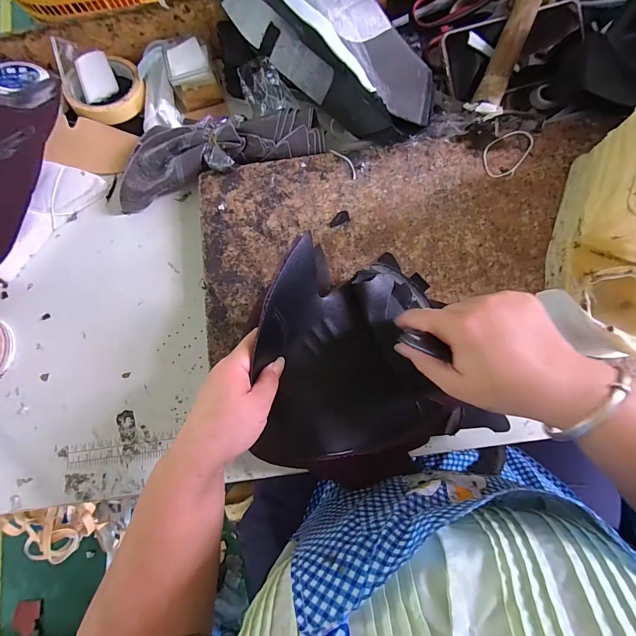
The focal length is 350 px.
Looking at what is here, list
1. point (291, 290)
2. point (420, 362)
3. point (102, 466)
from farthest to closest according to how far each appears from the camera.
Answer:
point (102, 466) > point (291, 290) > point (420, 362)

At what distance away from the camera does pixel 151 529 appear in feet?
0.845

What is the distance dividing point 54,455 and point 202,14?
53.7 centimetres

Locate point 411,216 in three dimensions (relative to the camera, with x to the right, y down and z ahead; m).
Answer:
(0.102, -0.110, 0.381)

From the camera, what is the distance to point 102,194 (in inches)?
16.95

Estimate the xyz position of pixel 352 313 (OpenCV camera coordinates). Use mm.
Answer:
(33, -4, 334)

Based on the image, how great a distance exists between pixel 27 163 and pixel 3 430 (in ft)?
0.980

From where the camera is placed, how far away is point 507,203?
37.7 centimetres

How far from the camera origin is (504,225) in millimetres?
373

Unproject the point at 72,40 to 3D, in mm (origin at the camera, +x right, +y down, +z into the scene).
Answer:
(-296, -334, 416)

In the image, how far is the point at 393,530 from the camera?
8.67 inches

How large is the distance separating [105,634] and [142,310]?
292mm

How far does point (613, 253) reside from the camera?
1.037 ft

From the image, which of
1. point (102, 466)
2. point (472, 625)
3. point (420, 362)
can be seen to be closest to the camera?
point (472, 625)

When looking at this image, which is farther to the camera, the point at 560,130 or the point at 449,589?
the point at 560,130

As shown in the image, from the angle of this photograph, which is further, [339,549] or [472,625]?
[339,549]

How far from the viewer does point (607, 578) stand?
174mm

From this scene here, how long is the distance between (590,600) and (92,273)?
20.09 inches

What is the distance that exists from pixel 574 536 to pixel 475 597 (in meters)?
0.071

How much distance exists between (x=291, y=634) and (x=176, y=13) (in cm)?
59.5

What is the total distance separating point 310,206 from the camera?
0.389m

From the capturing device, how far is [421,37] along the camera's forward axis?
42.7cm

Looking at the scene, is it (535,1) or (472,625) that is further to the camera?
(535,1)
